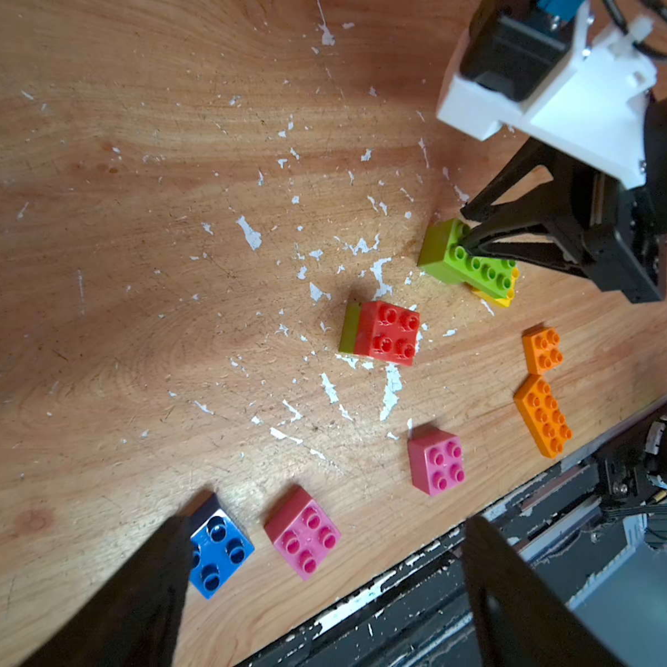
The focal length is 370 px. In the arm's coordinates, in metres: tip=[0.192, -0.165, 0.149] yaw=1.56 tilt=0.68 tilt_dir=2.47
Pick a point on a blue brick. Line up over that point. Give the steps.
Blue brick: pixel (223, 547)
Going straight down, the gripper lands at: (220, 427)
Gap right in the image ≈ -0.001 m
Gap up in the image ≈ -0.055 m
Image right, in the arm's axes = (cos(yaw), sin(yaw)) = (cos(1.56), sin(1.56)) = (0.011, 1.000)
Image up, in the arm's axes = (-sin(yaw), cos(yaw)) = (-1.000, 0.011)
Move = gap right · image right + gap up · image up = -0.001 · (0.011, 1.000) + (-0.055) · (-1.000, 0.011) = (0.055, -0.002) m
Target = tip + move = (0.192, -0.165) + (0.055, -0.002) = (0.247, -0.167) m
Length of the move = √(0.055² + (-0.002)²) = 0.055 m
Lined up before the move (within 0.02 m)? 0.055 ≥ 0.02, so no
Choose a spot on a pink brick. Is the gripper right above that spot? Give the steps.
Pink brick: pixel (301, 531)
Going straight down, the gripper lands at: (220, 427)
Gap right in the image ≈ 0.043 m
Gap up in the image ≈ -0.056 m
Image right, in the arm's axes = (cos(yaw), sin(yaw)) = (cos(1.56), sin(1.56)) = (0.011, 1.000)
Image up, in the arm's axes = (-sin(yaw), cos(yaw)) = (-1.000, 0.011)
Move = gap right · image right + gap up · image up = 0.043 · (0.011, 1.000) + (-0.056) · (-1.000, 0.011) = (0.056, 0.042) m
Target = tip + move = (0.192, -0.165) + (0.056, 0.042) = (0.248, -0.123) m
Length of the move = √(0.056² + 0.042²) = 0.070 m
Lined up (within 0.02 m)? 0.070 ≥ 0.02, so no
